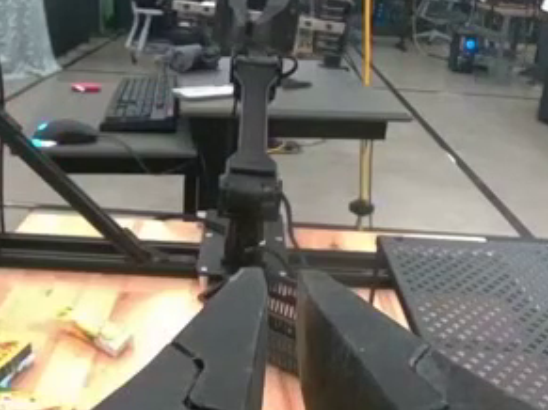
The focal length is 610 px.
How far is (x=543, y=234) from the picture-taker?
285.3 cm

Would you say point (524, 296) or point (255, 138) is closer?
point (524, 296)

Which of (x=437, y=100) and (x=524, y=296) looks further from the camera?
(x=437, y=100)

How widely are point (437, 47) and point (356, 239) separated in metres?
5.081

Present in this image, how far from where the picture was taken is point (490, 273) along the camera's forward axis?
24.79 inches

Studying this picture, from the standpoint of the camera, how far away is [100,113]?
1.257 metres

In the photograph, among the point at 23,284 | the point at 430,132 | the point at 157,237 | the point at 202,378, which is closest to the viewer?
the point at 202,378

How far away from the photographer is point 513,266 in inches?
25.43

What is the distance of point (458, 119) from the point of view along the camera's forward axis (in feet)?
14.881

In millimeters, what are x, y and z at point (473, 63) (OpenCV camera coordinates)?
(1742, -1253, 5439)

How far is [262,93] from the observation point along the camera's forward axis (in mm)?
804

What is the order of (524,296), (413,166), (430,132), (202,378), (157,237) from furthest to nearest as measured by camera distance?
(430,132) → (413,166) → (157,237) → (524,296) → (202,378)

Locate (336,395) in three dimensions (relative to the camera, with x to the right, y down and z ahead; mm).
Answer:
(8, 26, 85)

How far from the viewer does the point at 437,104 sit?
4.830 meters

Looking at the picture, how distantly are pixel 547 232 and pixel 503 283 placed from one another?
8.149 ft

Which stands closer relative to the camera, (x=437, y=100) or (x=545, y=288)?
(x=545, y=288)

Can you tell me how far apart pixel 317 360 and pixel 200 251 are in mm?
752

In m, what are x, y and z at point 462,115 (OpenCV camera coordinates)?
(1.398, -0.673, 4.644)

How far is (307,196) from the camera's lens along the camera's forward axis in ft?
9.893

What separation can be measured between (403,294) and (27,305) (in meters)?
0.459

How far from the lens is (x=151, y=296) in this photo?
782 mm

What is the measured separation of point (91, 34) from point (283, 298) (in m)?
5.269

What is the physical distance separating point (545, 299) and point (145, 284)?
480 millimetres
